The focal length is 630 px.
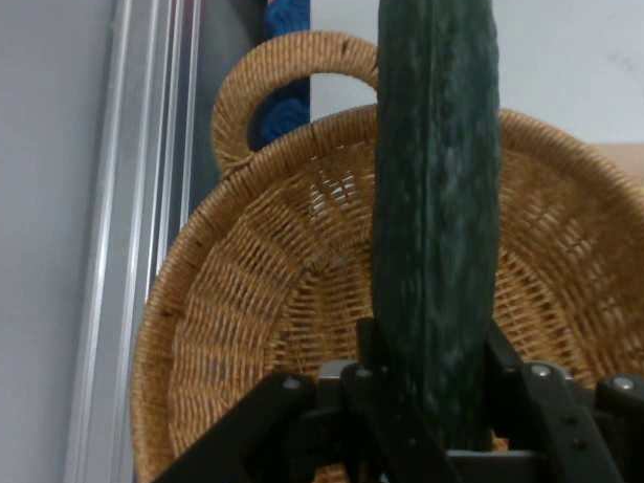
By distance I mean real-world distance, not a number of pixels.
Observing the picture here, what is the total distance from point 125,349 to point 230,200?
106 mm

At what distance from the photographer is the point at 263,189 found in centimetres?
37.6

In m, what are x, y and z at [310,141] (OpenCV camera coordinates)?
(-0.007, -0.059, 0.375)

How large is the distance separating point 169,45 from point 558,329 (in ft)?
1.03

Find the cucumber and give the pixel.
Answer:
[437,197]

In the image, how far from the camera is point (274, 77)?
341 millimetres

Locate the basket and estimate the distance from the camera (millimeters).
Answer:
[260, 303], 386 millimeters

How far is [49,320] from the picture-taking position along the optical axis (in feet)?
1.20

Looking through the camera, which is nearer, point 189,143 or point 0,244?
point 0,244

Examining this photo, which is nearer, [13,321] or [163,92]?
[13,321]

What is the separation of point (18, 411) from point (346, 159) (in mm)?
228

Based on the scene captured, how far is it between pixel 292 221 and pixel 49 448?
0.613 feet

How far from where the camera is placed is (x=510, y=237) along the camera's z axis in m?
0.35

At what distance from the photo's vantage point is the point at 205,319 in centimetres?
37.0

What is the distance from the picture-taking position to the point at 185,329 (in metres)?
0.36

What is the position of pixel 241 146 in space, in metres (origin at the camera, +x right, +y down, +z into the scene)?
(-0.046, -0.054, 0.359)

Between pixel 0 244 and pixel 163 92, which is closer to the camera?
pixel 0 244

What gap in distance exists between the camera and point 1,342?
1.086ft

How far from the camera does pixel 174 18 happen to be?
0.46 metres
